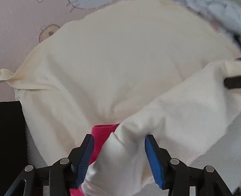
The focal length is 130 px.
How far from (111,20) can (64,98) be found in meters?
0.241

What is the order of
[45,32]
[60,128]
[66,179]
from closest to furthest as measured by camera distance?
[66,179] < [60,128] < [45,32]

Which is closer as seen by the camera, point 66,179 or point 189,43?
point 66,179

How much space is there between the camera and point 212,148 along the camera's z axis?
0.473 feet

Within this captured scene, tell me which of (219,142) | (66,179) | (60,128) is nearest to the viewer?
(66,179)

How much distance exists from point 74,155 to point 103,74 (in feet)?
0.550

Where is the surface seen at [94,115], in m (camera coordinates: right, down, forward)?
(-0.041, 0.028, 0.193)

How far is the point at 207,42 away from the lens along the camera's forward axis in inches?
8.85

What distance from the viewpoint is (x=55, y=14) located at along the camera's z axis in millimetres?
259

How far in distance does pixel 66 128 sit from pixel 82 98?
0.061 meters

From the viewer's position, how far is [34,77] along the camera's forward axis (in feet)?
0.815

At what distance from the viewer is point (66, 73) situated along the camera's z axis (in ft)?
0.797

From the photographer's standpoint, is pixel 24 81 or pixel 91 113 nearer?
pixel 91 113

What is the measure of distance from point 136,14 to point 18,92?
38.7 cm

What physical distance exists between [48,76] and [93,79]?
0.114m

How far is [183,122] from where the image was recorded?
127 mm

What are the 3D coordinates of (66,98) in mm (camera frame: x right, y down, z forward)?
(-99, 1, 216)

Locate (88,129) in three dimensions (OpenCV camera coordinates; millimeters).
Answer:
(-49, 48, 184)

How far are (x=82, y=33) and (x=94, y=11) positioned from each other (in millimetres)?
96

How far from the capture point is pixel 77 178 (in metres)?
0.064

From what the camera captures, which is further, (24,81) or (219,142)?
(24,81)

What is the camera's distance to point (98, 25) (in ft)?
0.932

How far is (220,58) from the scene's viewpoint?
0.674ft
